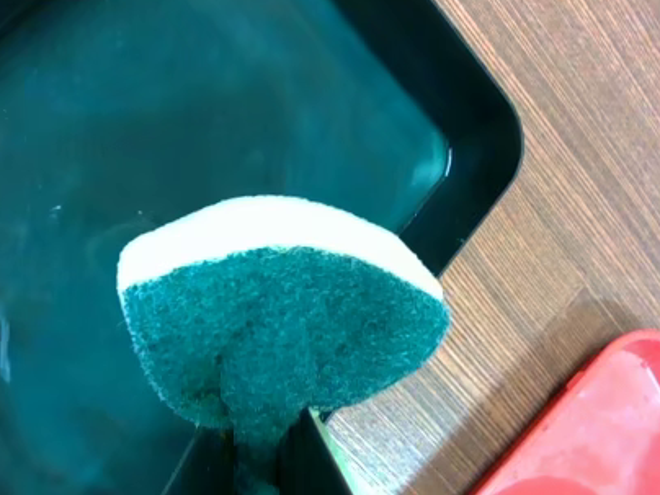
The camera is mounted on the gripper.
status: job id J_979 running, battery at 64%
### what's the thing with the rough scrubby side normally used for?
it's normally used for scrubbing dishes and surfaces clean.

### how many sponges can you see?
just one

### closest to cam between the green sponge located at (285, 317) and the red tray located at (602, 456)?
green sponge

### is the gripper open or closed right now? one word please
closed

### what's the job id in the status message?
it's J_979

